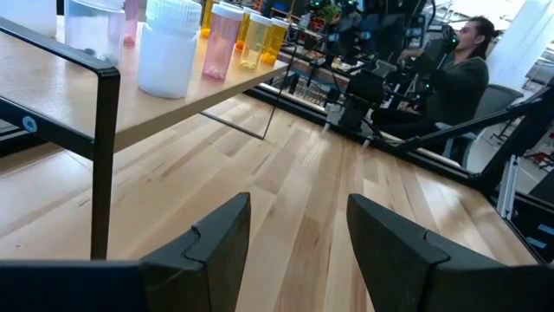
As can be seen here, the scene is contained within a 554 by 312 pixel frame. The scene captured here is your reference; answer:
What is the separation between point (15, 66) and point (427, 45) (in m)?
0.60

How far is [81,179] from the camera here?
298 mm

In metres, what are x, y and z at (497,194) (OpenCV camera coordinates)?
(0.509, 0.085, 0.645)

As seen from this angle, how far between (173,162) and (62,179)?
12.3 cm

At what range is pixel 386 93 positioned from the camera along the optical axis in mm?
666

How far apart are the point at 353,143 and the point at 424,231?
635mm

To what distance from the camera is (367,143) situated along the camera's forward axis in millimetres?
698

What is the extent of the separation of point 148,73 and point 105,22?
0.04 m

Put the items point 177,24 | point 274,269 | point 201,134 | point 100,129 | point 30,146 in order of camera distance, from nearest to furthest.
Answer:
point 100,129, point 177,24, point 274,269, point 30,146, point 201,134

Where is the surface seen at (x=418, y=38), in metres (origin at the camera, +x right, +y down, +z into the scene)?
(0.268, -0.229, 0.533)

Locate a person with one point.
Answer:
(458, 78)

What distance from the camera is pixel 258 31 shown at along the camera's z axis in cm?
33.4

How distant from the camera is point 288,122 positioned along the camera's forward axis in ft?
2.19

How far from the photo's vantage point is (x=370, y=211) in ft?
0.29

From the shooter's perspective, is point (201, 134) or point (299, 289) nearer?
point (299, 289)

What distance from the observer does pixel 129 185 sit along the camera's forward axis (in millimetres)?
315

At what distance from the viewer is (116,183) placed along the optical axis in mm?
310

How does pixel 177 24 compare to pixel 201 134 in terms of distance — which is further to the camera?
pixel 201 134
